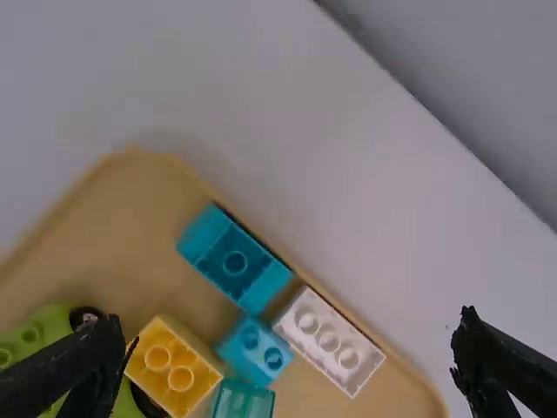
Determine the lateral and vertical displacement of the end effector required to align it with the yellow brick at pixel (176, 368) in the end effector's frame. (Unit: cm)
left: 5.9, down: 8.0

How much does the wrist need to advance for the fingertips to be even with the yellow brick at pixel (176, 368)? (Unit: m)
0.054

